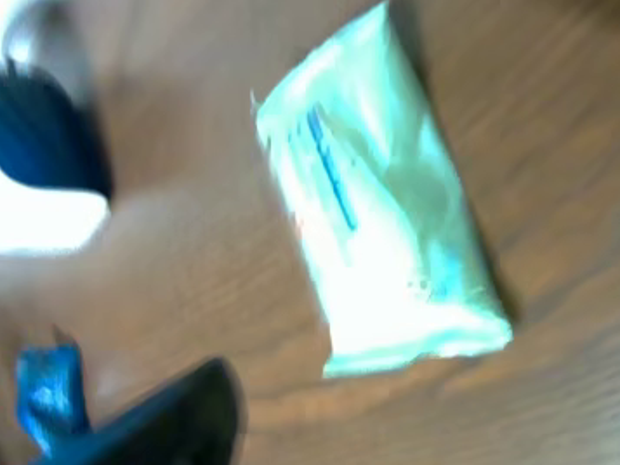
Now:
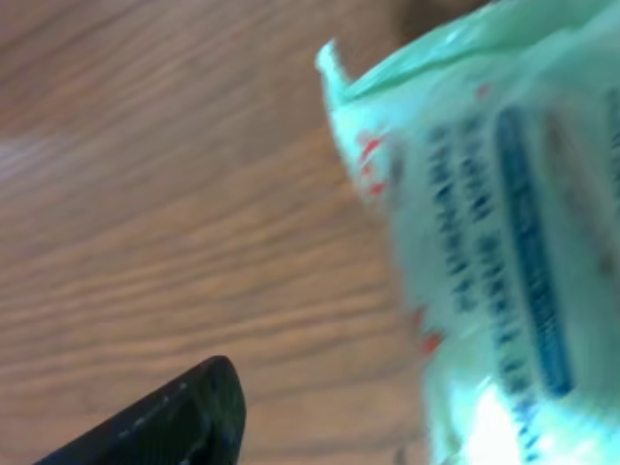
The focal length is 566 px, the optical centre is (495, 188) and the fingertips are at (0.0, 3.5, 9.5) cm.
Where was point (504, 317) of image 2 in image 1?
[324, 199]
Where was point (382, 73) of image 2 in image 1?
[270, 98]
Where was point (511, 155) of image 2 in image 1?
[313, 122]
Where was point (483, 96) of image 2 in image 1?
[299, 98]
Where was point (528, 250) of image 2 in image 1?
[328, 164]
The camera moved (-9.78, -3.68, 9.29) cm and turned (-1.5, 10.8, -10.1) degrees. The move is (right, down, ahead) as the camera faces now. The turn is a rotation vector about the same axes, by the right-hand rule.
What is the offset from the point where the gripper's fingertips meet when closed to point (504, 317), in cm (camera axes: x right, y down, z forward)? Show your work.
Match in image 1: (324, 199)
Lens distortion: small
Corrected for the turn = (324, 199) rotated by (1.5, -10.8, 10.1) degrees = (202, 142)
Shift in x = 202 − 504 = -302 px
Pixels from centre = 202 − 495 = -293 px
Depth = (focal length × move right − pixels from centre × move ahead) / shift = (566 × (-9.78) − (-293) × 9.29) / (-302) = (-5535.48 − (-2721.97)) / (-302) = -2813.51 / (-302) = 9.3 cm
Right of the camera = (x − centre x) × depth / focal length = (504 − 495) × 9.3 / 566 = 0.1 cm
Down from the camera = (y − centre y) × depth / focal length = (317 − 188) × 9.3 / 566 = 2.1 cm
From the fingertips = (right, down, depth) − fingertips = (0.1, 2.1, 9.3) − (0.0, 3.5, 9.5) = (0.1, -1.4, -0.2) cm
Between the fingers? maybe
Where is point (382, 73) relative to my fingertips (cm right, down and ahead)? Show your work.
Match in image 1: (270, 98)
Lens distortion: small
Corrected for the turn = (270, 98) rotated by (1.5, -10.8, 10.1) degrees = (157, 21)
Shift in x = 157 − 382 = -225 px
Pixels from centre = 157 − 495 = -338 px
Depth = (focal length × move right − pixels from centre × move ahead) / shift = (566 × (-9.78) − (-338) × 9.29) / (-225) = (-5535.48 − (-3140.02)) / (-225) = -2395.46 / (-225) = 10.6 cm
Right of the camera = (x − centre x) × depth / focal length = (382 − 495) × 10.6 / 566 = -2.1 cm
Down from the camera = (y − centre y) × depth / focal length = (73 − 188) × 10.6 / 566 = -2.2 cm
From the fingertips = (right, down, depth) − fingertips = (-2.1, -2.2, 10.6) − (0.0, 3.5, 9.5) = (-2.1, -5.7, 1.1) cm
Between the fingers? no
